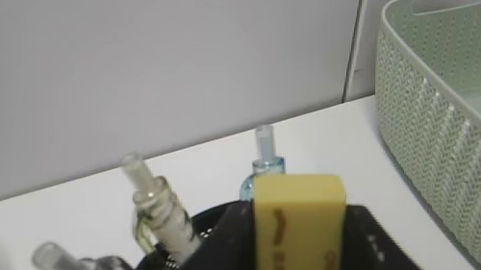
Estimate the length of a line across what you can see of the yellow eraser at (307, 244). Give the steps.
Physical span: about 1.9 cm
Edges: (256, 244), (341, 244)
Span in pixels = 341 - 256 = 85 px
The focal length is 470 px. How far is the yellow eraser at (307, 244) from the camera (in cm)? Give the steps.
Distance = focal length * physical span / span in pixels = 470 * 1.9 / 85 = 10.5 cm
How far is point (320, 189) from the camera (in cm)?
10.8
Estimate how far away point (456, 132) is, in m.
0.231
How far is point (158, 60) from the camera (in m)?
0.269
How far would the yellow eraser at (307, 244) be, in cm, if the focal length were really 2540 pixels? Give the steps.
Distance = focal length * physical span / span in pixels = 2540 * 1.9 / 85 = 56.8 cm
